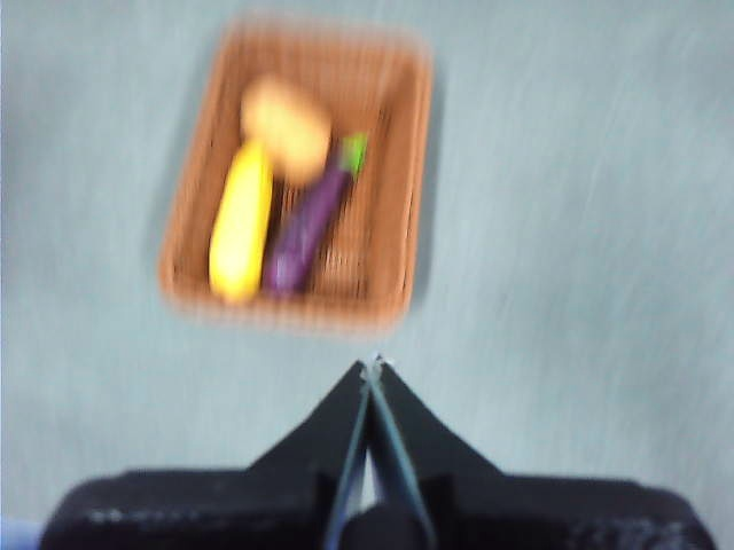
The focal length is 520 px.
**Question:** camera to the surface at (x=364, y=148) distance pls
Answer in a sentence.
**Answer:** The surface at (x=364, y=148) sits about 51.0 centimetres away.

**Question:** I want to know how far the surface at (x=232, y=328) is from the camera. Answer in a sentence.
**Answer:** The surface at (x=232, y=328) sits about 45.1 centimetres away.

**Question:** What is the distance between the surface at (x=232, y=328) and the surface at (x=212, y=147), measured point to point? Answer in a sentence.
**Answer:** It comes to 15.9 centimetres.

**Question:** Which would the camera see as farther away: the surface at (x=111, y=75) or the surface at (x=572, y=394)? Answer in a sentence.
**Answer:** The surface at (x=111, y=75) is the farther one.

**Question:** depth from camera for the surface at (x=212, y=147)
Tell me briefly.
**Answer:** 45.3 centimetres from the camera.

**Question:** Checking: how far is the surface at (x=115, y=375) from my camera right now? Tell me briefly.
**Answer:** About 43.0 centimetres.

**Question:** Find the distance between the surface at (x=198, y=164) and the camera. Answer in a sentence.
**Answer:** It's about 43.4 centimetres away.

